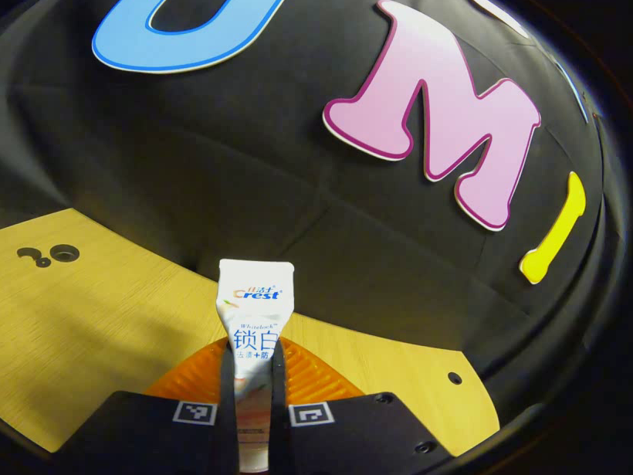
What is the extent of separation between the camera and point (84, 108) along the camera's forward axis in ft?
0.681

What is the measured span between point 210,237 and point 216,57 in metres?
0.291

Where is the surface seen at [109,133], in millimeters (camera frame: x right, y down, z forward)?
(-300, -183, 242)

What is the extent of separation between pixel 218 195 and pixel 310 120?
0.164 metres

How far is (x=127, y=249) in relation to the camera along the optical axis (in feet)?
1.107

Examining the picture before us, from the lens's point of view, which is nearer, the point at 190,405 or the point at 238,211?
the point at 190,405

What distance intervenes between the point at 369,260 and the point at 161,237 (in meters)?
0.330

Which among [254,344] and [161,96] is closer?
[254,344]

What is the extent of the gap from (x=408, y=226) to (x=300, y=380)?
0.288 metres

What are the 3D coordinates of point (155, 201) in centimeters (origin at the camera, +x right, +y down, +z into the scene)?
(-23.9, -6.1, 31.0)

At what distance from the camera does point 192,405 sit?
0.058 m

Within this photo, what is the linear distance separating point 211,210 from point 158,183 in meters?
0.094

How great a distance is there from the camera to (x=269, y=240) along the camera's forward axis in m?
0.343

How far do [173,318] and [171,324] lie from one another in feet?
0.042

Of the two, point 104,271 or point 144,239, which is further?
point 144,239

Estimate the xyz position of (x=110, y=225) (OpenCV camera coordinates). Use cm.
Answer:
(-37.0, -2.2, 33.3)

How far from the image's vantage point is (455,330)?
0.447 meters

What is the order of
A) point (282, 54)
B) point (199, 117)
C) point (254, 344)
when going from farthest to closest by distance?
point (199, 117) → point (282, 54) → point (254, 344)

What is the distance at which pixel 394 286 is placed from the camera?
14.99 inches

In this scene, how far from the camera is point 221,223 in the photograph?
0.330 m

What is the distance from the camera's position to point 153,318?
250mm

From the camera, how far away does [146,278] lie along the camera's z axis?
30.8 cm

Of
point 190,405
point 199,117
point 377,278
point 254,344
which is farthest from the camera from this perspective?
point 377,278
